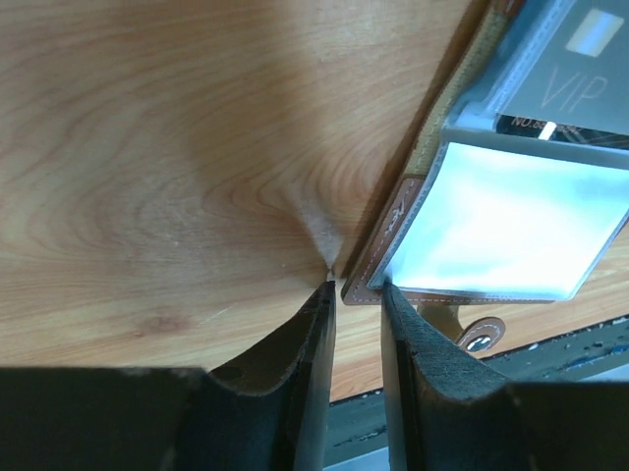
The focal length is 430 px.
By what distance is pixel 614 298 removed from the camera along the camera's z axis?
9.78 inches

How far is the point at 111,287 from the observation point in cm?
12.4

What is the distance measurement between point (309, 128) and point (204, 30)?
1.20 inches

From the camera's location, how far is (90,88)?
0.082 meters

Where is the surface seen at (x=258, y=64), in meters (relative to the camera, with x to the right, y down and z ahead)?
(-0.011, -0.034, 0.086)

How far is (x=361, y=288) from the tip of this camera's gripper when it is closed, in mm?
2

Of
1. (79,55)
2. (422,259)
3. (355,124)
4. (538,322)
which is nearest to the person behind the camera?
(79,55)

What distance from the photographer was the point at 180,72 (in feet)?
0.274

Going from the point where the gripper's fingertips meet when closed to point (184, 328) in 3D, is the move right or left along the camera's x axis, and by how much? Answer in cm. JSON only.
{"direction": "left", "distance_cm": 5.9}

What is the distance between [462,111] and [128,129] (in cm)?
7.6

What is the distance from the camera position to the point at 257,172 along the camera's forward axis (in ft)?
0.347

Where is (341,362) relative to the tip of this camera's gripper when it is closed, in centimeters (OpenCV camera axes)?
(-0.2, 4.2, 5.5)

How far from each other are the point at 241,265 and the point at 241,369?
58 millimetres

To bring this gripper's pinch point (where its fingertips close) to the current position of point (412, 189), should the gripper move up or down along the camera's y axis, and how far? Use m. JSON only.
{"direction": "up", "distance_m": 0.032}

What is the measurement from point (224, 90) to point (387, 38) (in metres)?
0.035

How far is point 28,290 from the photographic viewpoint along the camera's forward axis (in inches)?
4.59

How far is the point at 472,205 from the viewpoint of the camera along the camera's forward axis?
0.416 feet

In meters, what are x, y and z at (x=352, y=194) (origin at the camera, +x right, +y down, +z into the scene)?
(0.011, -0.012, 0.120)

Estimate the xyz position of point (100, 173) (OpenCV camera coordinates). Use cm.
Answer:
(-4.5, -1.3, 9.6)

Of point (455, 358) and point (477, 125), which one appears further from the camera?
point (477, 125)

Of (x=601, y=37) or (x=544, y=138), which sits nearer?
(x=601, y=37)

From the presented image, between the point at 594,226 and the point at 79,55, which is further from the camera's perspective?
the point at 594,226

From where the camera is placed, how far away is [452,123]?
4.15 inches

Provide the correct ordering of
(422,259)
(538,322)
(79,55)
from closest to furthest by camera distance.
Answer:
(79,55), (422,259), (538,322)

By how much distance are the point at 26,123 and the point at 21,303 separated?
2.27 inches

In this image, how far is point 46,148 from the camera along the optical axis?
89 millimetres
